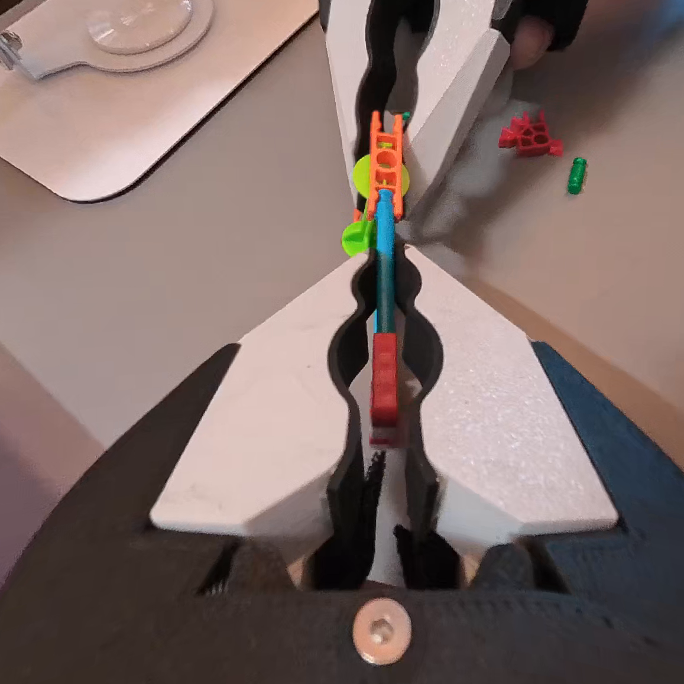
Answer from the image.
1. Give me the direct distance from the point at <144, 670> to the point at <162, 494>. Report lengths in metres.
0.024m
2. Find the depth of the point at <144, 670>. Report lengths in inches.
2.0in
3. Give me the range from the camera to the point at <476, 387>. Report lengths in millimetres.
83mm
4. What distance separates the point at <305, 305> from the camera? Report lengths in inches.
4.2in
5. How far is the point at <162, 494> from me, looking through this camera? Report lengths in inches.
2.8in
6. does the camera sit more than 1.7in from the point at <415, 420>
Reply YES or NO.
YES
